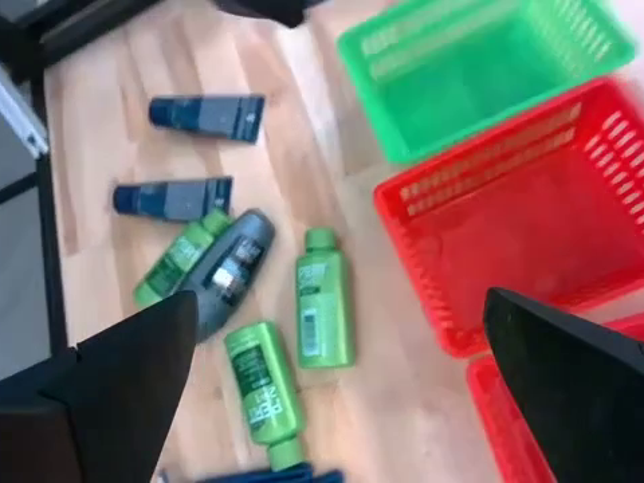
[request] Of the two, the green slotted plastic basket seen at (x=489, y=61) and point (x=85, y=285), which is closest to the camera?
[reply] the green slotted plastic basket seen at (x=489, y=61)
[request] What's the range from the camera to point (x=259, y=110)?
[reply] 38.2 cm
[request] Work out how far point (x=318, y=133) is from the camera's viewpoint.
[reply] 36.3 cm
